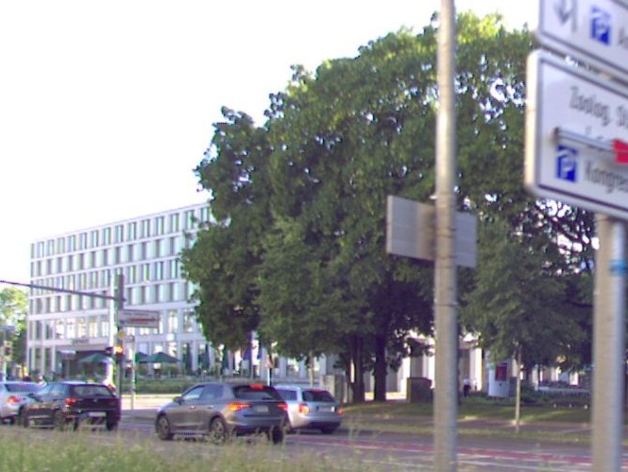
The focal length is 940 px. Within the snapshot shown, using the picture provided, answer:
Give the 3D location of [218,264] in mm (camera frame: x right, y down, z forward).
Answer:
(-3859, 1219, 42091)

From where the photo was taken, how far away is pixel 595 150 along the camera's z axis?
18.1ft

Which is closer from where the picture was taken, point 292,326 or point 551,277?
point 551,277

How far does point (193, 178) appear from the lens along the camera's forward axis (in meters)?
43.2

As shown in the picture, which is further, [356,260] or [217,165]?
[217,165]

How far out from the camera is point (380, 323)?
42.6 metres

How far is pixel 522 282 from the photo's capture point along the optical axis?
26.5m

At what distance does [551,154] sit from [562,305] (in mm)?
25659

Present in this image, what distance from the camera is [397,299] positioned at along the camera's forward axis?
4232 centimetres

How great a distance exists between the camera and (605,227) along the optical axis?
18.9ft

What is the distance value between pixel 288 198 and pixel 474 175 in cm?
1067

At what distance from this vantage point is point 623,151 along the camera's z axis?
5.58 meters

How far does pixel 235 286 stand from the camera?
4121 cm

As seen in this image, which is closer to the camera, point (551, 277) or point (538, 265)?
point (538, 265)

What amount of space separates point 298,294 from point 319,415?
8.02m

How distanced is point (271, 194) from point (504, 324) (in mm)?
16629

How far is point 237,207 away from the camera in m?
42.8

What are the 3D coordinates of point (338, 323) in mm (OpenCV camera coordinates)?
(877, 2991, 33891)

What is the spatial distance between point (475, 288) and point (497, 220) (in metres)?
4.69

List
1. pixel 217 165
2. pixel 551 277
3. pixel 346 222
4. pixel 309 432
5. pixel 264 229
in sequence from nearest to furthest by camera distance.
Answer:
pixel 309 432, pixel 551 277, pixel 346 222, pixel 264 229, pixel 217 165

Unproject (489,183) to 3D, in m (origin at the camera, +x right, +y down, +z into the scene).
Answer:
(5.34, -1.63, 28.79)

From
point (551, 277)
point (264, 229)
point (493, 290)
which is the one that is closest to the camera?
point (493, 290)

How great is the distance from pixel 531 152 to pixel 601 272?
1.08m
